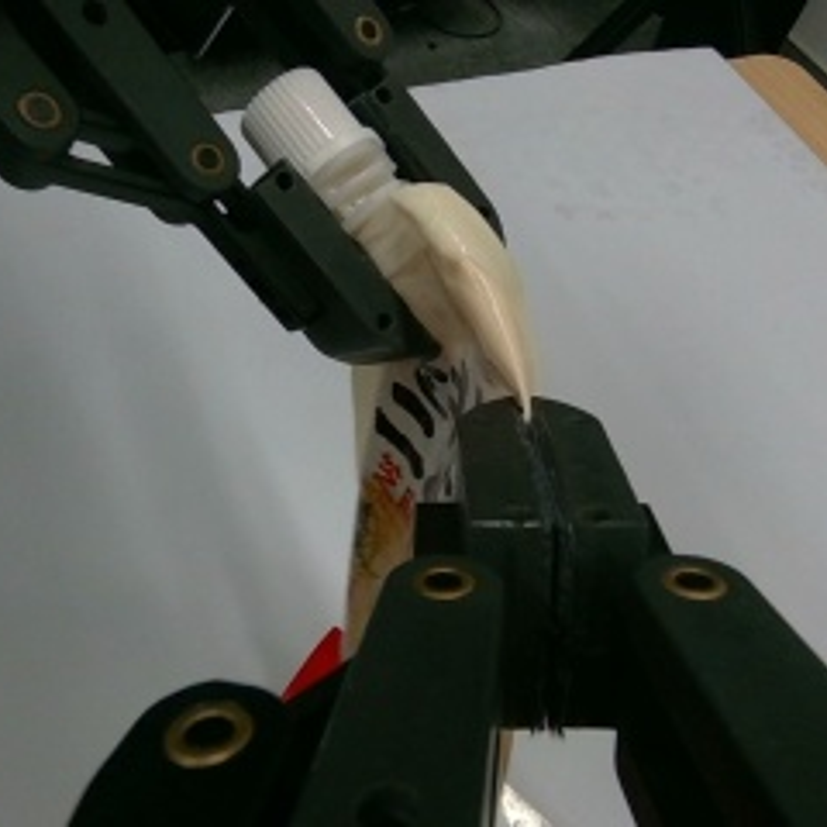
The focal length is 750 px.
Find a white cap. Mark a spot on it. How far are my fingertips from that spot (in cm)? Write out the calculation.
Where the fingertips would meet: pixel (516, 456), depth ~ 11.2 cm
White cap: pixel (298, 125), depth ~ 12.1 cm
Forward = object depth - fingertip depth = 12.1 - 11.2 = 0.9 cm
Right of the fingertips ~ -3.4 cm
Down from the fingertips ~ -5.3 cm
Straight-line distance = sqrt(forward**2 + right**2 + down**2) = sqrt(0.9**2 + (-3.4)**2 + (-5.3)**2) = 6.4 cm
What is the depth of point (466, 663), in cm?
6.0
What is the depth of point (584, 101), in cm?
45.8
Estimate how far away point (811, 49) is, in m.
1.506
